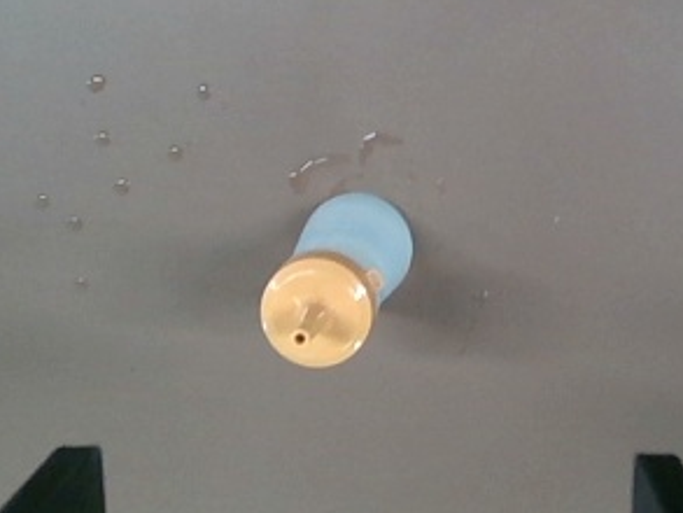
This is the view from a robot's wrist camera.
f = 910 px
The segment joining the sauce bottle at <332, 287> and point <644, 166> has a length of 241 mm.
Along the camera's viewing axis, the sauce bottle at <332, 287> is 431 mm out.
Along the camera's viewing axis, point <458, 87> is 559 mm out.
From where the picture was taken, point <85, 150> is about 601 mm away.
